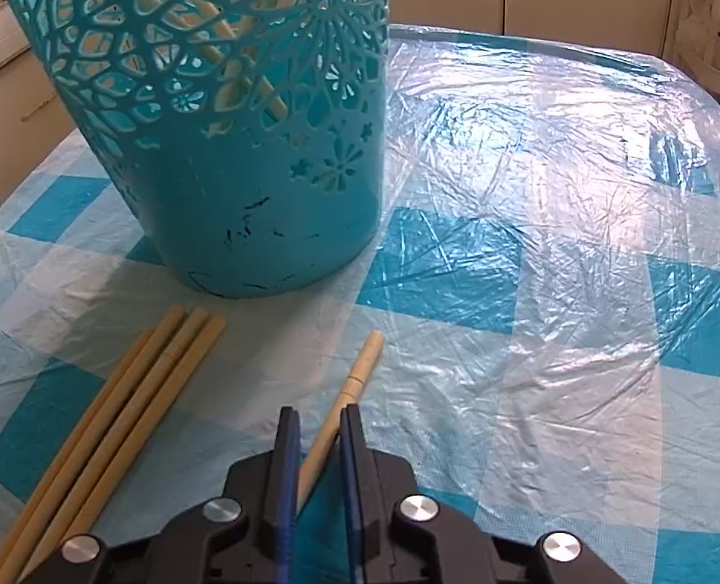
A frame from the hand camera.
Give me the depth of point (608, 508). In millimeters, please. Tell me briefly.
Depth: 103 millimetres.
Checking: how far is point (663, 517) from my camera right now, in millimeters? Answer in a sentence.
The depth is 97 millimetres.
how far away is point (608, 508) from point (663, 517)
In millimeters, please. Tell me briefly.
roughly 19 millimetres
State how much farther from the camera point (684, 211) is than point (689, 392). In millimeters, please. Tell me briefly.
57 millimetres more distance.
